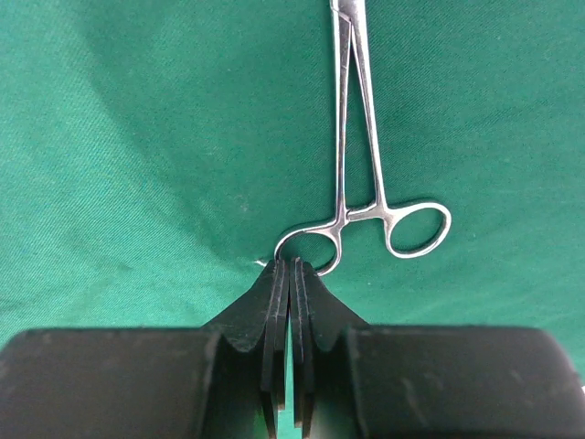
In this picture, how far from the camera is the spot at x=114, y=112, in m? 0.099 m
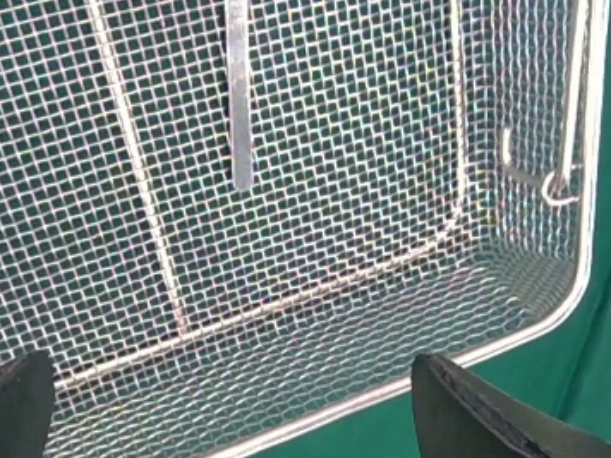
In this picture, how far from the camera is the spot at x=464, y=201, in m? 0.344 m
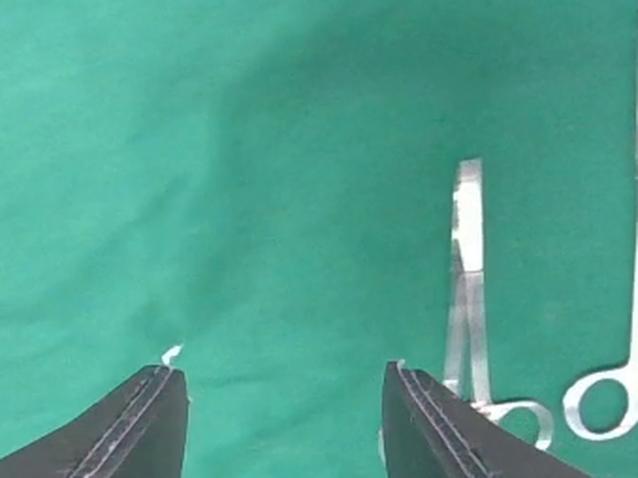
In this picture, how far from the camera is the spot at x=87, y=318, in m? 0.255 m
